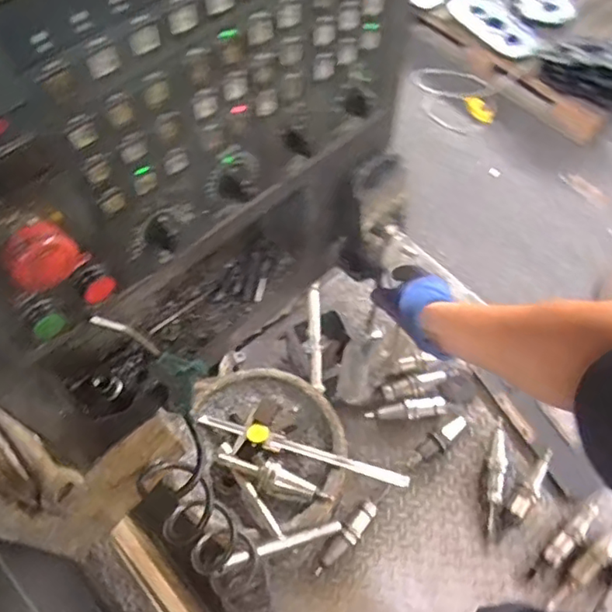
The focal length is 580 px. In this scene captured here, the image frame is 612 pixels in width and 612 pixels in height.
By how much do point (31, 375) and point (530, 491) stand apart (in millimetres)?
1109

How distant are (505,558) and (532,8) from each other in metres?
1.911

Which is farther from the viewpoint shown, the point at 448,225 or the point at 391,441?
the point at 448,225

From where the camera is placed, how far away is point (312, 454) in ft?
3.266

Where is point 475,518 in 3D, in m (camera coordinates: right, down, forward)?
(0.371, 0.465, 1.259)

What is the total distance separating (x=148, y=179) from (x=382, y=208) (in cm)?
30.6

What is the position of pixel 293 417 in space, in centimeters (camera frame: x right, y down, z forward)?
(-2.3, 20.4, 105.3)

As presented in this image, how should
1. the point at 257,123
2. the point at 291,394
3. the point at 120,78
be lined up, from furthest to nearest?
the point at 291,394, the point at 257,123, the point at 120,78

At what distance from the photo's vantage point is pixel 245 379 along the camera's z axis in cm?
106.5

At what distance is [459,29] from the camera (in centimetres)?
217.3

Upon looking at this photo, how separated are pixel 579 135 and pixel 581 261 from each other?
488 millimetres

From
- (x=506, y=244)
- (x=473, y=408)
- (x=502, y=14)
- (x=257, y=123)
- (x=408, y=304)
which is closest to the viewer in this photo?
(x=257, y=123)

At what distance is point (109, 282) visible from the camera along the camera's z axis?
410 mm

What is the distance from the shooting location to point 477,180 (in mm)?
2000

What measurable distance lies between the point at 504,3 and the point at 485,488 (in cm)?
179.9

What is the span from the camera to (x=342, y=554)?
1221 mm

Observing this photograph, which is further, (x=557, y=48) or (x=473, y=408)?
(x=557, y=48)

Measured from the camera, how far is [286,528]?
0.942m

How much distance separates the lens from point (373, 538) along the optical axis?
1.245 metres

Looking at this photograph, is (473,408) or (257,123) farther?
(473,408)

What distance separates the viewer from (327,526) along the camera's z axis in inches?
37.84

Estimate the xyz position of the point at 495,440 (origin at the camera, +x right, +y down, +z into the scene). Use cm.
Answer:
(42.8, 30.5, 130.1)

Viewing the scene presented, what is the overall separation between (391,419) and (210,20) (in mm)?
1123
